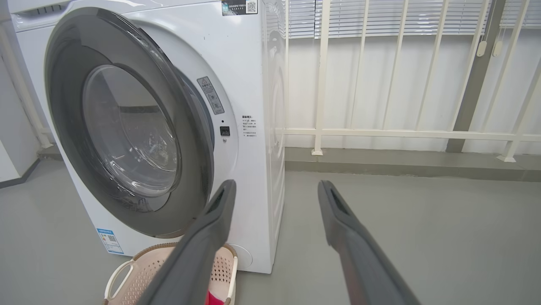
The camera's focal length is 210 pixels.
- How far does the spot at [238, 126] lie from the point of view of this shot, in cm? Roughly is fine. Format: JSON
- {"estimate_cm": 44}
- Find the bare floor. Give the pixel, then the depth in cm. Format: JSON
- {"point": [301, 195], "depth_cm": 106}
- For my depth test, please say which of the spot at [380, 93] and the spot at [259, 209] is the farther object. Format: JSON
- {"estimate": "spot at [380, 93]"}
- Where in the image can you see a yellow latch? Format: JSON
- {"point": null}
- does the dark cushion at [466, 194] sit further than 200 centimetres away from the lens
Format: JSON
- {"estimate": null}
- Find the white railing and give the pixel. Format: JSON
- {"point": [380, 133]}
